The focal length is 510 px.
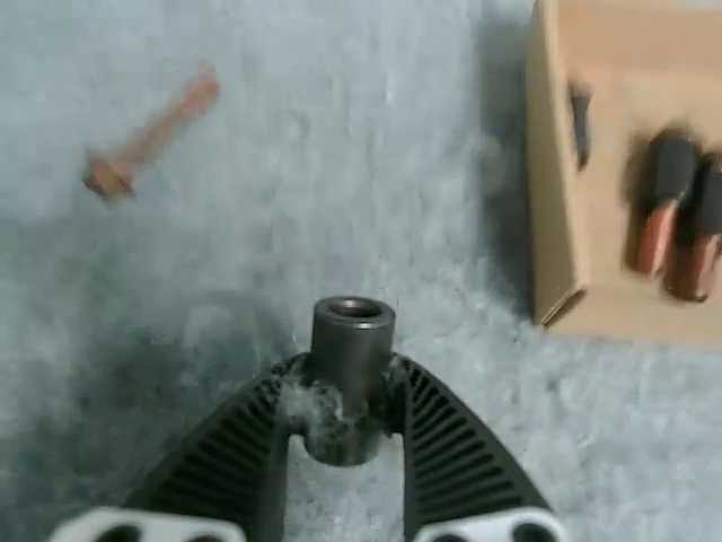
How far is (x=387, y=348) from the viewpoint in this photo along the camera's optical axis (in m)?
0.115

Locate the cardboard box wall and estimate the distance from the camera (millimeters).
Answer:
[552,169], 188 millimeters

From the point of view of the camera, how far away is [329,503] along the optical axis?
0.526ft

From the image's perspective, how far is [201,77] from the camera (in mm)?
243

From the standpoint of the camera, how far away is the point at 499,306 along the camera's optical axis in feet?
0.640

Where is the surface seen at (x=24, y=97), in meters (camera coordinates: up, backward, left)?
(0.079, -0.231, 0.159)

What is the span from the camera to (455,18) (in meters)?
0.276

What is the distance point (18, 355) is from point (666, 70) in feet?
1.027

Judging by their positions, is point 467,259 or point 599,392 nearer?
point 599,392

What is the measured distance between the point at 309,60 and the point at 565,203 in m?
0.151

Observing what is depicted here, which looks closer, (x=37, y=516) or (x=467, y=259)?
(x=37, y=516)

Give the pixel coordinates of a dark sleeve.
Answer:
[352,339]

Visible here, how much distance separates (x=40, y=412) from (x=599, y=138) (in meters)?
0.250

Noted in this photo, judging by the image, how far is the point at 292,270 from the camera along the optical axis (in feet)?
0.645

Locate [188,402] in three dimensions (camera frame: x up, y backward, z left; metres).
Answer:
(-0.044, -0.171, 0.062)

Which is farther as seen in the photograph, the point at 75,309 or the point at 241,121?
the point at 241,121

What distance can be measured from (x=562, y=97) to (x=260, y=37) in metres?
0.153

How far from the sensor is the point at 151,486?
0.263ft

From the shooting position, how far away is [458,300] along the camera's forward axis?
0.640 ft
